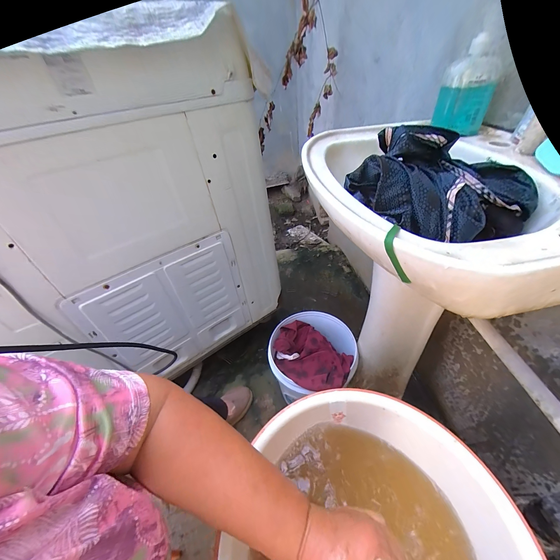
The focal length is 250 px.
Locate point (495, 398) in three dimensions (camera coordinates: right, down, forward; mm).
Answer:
(497, 273, 570)

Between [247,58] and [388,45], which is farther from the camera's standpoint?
[388,45]

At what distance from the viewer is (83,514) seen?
0.559 ft

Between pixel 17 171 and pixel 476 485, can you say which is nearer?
pixel 476 485

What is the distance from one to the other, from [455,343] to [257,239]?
67.8cm

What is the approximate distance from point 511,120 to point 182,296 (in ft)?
2.677

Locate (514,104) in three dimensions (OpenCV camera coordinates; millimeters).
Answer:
(413, -309, 435)

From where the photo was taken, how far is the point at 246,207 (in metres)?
0.786

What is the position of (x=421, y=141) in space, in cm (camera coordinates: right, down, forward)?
(19.6, -19.2, 34.2)

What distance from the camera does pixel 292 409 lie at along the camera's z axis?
421 mm

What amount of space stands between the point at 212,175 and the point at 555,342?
2.562 feet

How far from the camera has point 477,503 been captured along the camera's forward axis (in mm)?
344

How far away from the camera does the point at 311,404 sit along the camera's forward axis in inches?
16.86

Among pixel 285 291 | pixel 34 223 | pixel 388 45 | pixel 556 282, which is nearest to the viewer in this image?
pixel 556 282

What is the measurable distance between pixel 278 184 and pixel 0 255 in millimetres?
1947

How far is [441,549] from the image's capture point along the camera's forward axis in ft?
1.139

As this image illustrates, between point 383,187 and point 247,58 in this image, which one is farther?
point 247,58

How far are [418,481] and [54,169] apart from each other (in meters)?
0.846

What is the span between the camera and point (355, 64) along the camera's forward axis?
35.74 inches

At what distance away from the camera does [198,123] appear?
55.7cm

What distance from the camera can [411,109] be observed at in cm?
72.2

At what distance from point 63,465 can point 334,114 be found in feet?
4.558

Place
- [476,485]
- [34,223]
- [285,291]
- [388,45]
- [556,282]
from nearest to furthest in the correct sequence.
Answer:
[556,282], [476,485], [34,223], [388,45], [285,291]
